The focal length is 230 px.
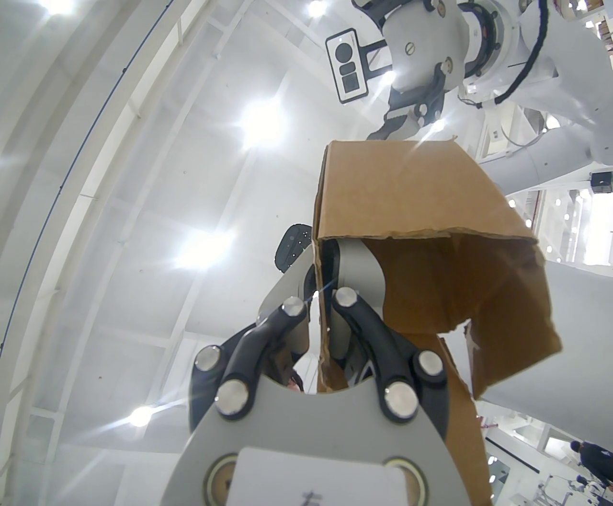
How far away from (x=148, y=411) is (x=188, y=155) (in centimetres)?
440.7

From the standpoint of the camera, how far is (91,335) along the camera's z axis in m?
3.317

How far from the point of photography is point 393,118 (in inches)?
7.33

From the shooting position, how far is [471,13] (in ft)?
0.559

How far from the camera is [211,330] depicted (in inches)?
156.04

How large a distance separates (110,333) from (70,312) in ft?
2.158

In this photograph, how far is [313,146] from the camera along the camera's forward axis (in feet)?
12.141

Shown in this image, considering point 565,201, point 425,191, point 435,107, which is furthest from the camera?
point 565,201

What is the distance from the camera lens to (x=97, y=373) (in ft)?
11.105

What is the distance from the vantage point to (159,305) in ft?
11.958

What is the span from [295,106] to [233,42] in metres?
1.215

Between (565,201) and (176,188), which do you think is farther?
(565,201)

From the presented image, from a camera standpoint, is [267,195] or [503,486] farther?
[503,486]

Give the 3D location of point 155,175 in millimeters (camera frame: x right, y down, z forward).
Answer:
(-2331, -981, 3208)

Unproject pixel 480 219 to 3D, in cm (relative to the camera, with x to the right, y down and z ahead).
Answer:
(6.4, -0.9, 9.0)

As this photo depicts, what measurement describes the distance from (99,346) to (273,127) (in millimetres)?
4444

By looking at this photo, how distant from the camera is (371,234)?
0.287 ft

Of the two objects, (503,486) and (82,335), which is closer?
(82,335)

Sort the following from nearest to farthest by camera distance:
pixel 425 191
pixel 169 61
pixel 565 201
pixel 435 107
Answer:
pixel 425 191 → pixel 435 107 → pixel 169 61 → pixel 565 201

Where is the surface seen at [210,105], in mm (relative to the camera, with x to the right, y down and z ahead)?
(-1522, -1990, 3223)

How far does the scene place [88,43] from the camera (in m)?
2.167

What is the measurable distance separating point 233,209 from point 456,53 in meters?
3.755

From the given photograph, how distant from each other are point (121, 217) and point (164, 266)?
0.952 m
